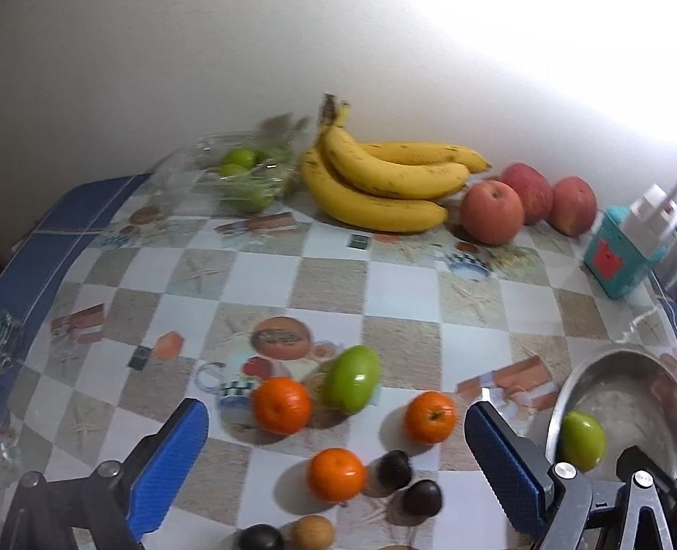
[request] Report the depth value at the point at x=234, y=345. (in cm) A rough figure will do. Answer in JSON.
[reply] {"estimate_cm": 26}
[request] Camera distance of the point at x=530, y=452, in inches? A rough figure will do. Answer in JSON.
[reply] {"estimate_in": 3}
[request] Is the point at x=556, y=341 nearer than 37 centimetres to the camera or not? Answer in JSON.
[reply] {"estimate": true}
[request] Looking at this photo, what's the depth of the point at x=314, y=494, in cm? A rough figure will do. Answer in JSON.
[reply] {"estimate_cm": 16}
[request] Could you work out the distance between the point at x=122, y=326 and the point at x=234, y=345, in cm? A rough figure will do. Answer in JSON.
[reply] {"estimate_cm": 13}
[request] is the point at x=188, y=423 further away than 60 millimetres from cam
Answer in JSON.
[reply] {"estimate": true}
